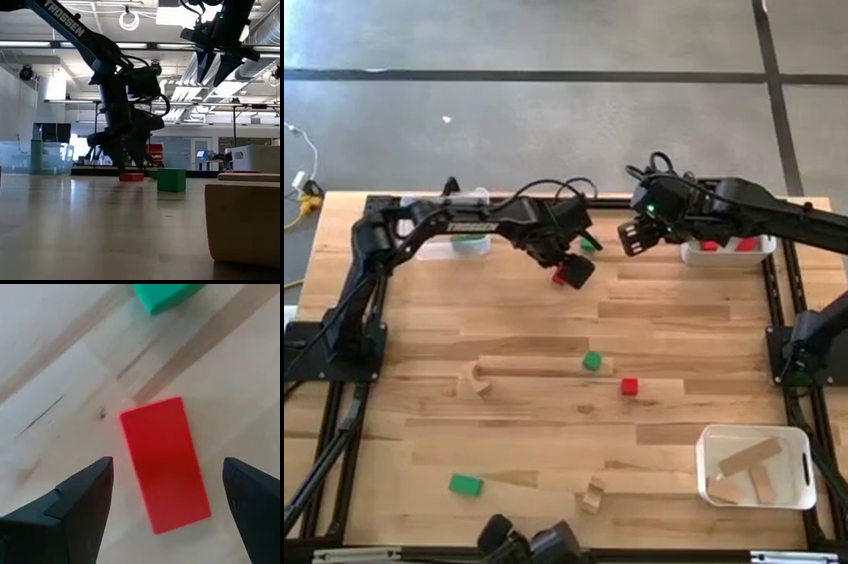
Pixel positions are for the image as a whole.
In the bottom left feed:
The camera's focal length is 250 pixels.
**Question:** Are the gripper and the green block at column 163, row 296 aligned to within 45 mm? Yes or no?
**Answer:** no

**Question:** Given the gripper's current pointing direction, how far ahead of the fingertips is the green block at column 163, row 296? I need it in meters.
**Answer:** 0.020 m

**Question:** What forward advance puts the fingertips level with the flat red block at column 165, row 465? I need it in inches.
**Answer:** 0.4 in

